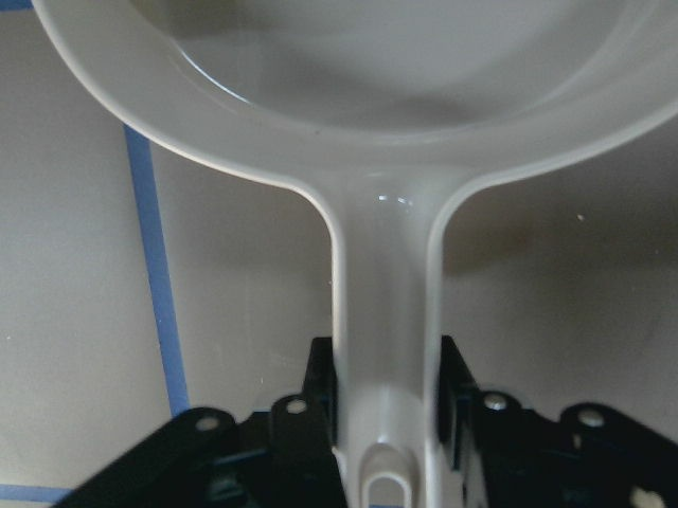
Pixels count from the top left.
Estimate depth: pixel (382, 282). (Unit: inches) 5.8 in.
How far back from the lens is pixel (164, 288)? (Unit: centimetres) 21.3 cm.
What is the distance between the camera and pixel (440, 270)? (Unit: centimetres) 14.8 cm.
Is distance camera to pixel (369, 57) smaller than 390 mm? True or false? True.
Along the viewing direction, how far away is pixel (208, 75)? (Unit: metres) 0.179 m.
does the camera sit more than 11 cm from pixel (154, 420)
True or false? True.
